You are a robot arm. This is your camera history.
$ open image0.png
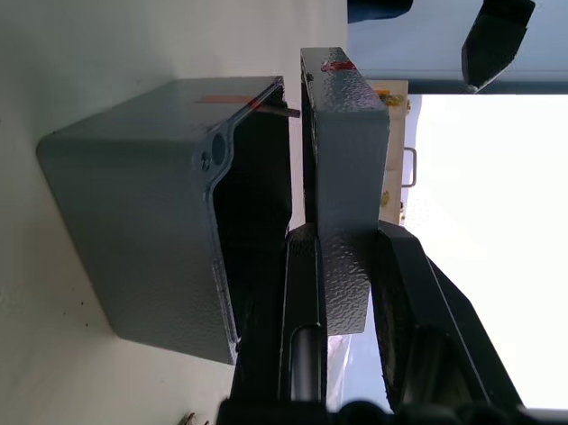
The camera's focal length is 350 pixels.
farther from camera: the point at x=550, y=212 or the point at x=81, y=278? point at x=550, y=212
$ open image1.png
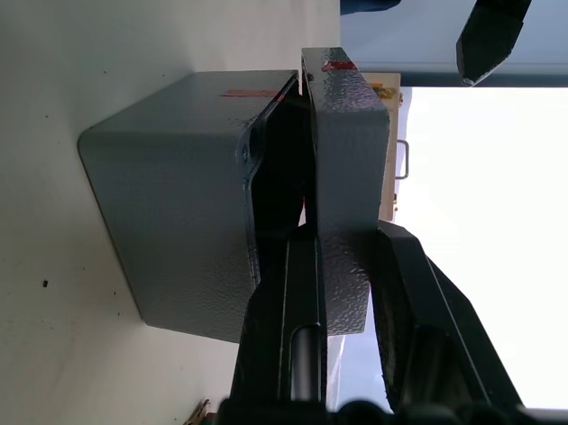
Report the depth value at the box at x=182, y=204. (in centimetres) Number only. 8.7
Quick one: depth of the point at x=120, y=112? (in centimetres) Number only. 10.3
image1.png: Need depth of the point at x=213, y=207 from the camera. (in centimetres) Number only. 8.5
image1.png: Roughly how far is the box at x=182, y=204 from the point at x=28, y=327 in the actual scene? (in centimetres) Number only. 4.4
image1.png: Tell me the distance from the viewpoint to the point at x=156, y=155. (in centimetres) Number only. 8.1
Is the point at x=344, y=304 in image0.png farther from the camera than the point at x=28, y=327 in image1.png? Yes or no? yes
